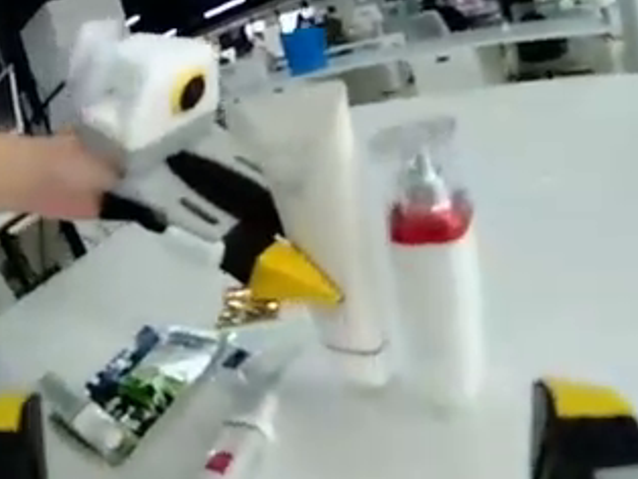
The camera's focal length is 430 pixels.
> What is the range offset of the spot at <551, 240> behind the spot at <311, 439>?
0.106 m
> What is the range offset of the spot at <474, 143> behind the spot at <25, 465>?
0.578 m
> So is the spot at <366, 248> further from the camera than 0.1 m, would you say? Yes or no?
Yes
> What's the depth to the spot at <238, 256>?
0.217 m
